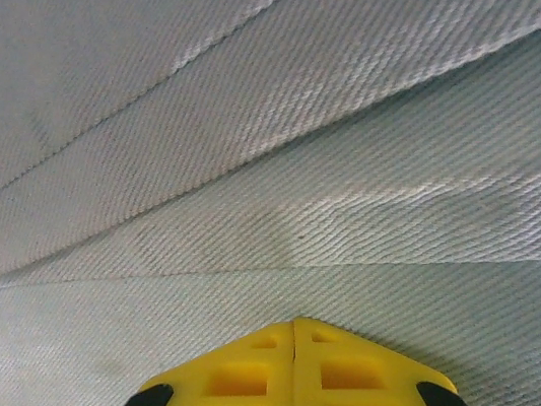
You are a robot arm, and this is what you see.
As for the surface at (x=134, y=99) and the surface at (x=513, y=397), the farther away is the surface at (x=134, y=99).
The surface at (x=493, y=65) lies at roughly 6.3 centimeters from the camera.
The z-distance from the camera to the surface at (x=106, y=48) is 9.7 centimeters.
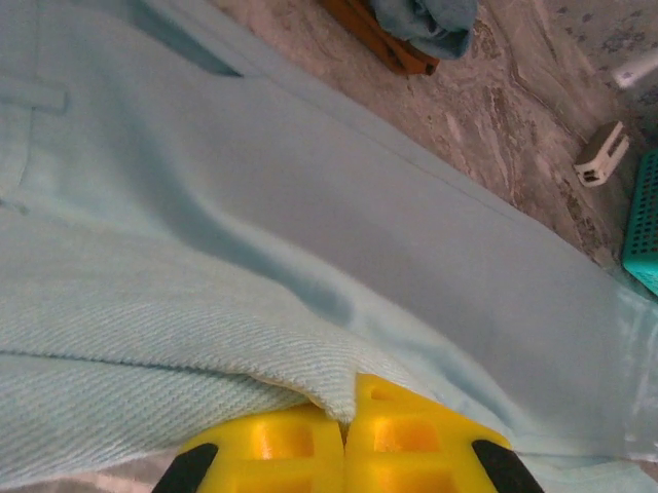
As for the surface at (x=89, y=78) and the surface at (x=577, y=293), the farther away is the surface at (x=577, y=293).
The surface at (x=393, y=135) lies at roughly 37.8 centimeters from the camera.
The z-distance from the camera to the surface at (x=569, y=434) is 49.6 centimeters.
